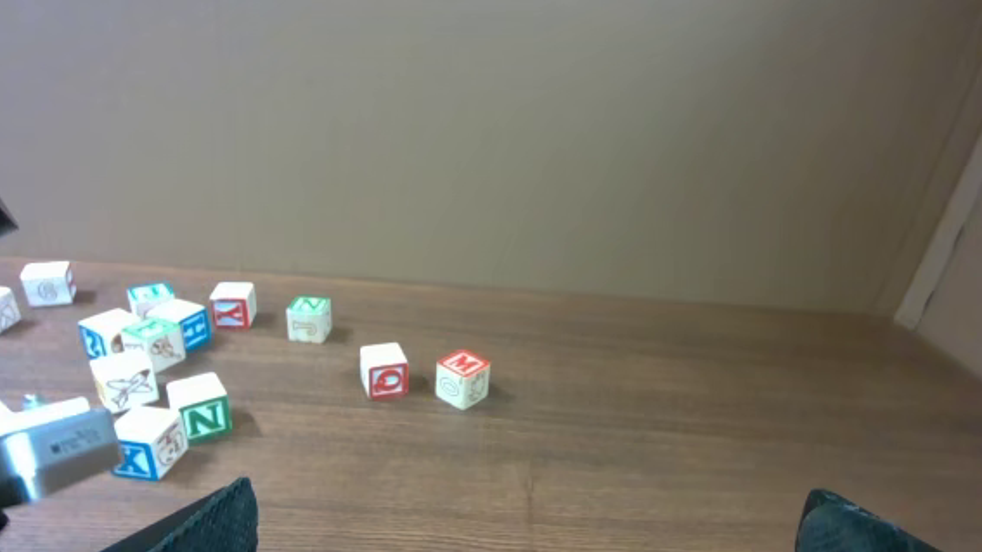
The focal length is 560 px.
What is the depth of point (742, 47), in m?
0.546
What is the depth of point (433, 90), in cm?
54.2
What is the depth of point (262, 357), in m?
0.461
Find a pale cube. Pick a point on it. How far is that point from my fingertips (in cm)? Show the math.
Where the fingertips would meet: at (527, 515), depth ~ 9.5 cm
Pale cube: at (149, 426), depth ~ 32.8 cm
Ahead = object depth - fingertip depth = 32.8 - 9.5 = 23.3 cm
Right of the fingertips ~ -22.3 cm
Down from the fingertips ~ 3.4 cm
Total distance = sqrt(ahead**2 + right**2 + down**2) = sqrt(23.3**2 + (-22.3)**2 + 3.4**2) = 32.4 cm
